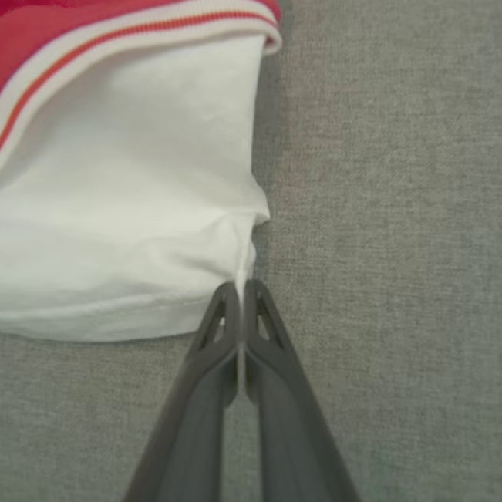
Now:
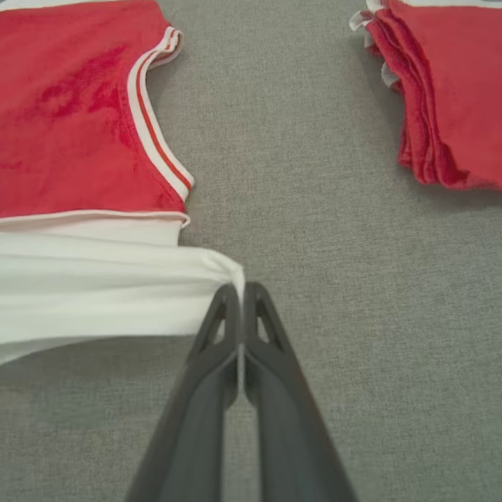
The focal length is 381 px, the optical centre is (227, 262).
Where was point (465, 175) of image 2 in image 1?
out of view
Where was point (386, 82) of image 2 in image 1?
out of view
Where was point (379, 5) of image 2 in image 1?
out of view
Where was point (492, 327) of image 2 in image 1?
out of view
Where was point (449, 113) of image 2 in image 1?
out of view
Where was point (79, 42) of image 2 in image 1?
out of view
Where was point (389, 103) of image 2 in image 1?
out of view
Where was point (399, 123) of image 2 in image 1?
out of view
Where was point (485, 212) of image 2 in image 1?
out of view
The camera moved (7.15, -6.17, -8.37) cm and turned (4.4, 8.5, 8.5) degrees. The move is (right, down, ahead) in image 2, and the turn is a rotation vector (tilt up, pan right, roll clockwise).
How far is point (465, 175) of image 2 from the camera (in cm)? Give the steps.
Same point in image 1: out of view, so can't triangulate
Depth ≈ 20.5 cm
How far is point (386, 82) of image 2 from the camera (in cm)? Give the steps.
Same point in image 1: out of view, so can't triangulate
Depth ≈ 26.9 cm
